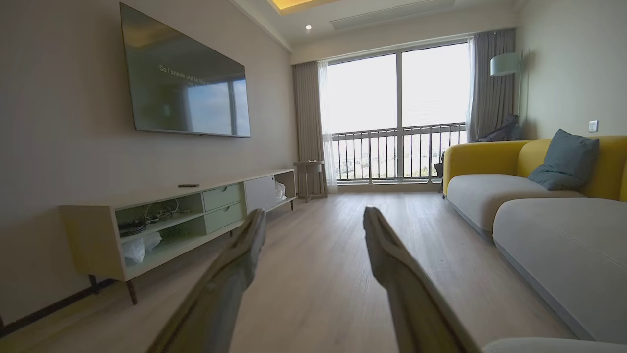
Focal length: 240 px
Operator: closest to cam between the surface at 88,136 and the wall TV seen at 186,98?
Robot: the surface at 88,136
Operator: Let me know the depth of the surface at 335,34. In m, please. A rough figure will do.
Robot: 3.45 m
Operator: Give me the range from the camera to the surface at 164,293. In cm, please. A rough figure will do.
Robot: 127 cm
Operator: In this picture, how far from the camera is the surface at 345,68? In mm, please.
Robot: 3673 mm
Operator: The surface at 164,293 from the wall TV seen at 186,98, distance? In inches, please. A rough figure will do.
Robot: 51 in
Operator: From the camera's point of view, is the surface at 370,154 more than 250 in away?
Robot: nope
